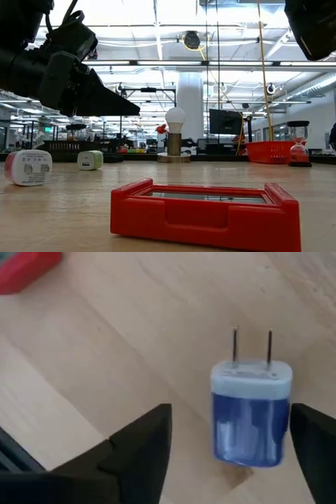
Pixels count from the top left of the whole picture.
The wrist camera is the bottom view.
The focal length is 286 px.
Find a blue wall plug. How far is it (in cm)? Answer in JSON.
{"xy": [250, 413], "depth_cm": 9.6}
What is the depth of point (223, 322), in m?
0.123
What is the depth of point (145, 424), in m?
0.083
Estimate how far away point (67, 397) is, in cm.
14.5
